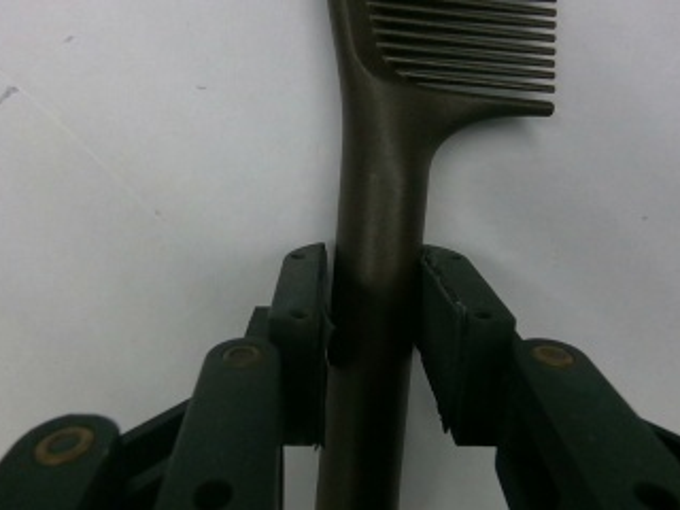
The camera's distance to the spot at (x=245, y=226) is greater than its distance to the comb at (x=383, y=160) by 1 inch.
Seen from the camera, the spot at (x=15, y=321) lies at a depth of 4 inches.
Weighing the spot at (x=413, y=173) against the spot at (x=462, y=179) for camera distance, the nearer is the spot at (x=413, y=173).
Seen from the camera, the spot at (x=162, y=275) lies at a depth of 4 inches.
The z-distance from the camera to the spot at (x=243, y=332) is 4 inches.
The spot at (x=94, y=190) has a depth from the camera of 4 inches.
